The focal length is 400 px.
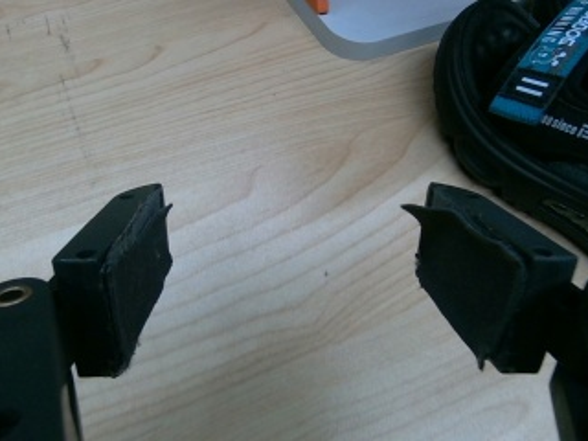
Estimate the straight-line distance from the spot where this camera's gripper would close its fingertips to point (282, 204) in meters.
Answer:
0.071

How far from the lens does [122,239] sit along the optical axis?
77 millimetres

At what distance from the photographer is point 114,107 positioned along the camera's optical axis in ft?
0.631

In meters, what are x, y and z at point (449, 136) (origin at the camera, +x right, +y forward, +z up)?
(0.079, 0.210, 0.043)

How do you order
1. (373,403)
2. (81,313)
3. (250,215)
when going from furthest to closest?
(250,215) > (373,403) > (81,313)

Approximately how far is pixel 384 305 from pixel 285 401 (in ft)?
0.177

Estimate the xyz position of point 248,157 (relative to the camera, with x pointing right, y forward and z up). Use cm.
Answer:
(-2.2, 18.9, 3.0)

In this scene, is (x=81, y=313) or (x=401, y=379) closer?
(x=81, y=313)

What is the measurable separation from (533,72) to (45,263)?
0.695 feet

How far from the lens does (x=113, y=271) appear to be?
71 millimetres

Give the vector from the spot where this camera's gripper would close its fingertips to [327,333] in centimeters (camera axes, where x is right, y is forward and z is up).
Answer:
(1.5, 4.6, -4.8)

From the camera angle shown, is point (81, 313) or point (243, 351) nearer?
point (81, 313)

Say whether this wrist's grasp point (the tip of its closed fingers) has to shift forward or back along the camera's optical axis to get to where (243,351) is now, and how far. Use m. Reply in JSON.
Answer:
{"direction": "forward", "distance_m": 0.038}

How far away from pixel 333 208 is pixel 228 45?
0.386 ft

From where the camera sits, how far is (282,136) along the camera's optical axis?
7.78 inches

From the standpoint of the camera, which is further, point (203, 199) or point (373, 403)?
point (203, 199)

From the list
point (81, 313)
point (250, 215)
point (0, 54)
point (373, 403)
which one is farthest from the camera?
point (0, 54)

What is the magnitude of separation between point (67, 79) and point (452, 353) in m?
0.220

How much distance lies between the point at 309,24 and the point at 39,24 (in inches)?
6.06

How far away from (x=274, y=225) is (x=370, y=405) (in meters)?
0.079

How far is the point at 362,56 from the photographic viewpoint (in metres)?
0.230

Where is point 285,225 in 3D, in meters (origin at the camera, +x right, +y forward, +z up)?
(-0.004, 0.174, -0.002)

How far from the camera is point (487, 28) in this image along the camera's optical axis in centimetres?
20.5

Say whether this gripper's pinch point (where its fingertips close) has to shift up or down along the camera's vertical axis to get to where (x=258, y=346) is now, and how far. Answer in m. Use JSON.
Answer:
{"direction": "down", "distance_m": 0.051}

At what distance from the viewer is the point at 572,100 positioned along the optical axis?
0.164 metres

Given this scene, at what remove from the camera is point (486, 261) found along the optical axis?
0.082 meters

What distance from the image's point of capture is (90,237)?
7.6 centimetres
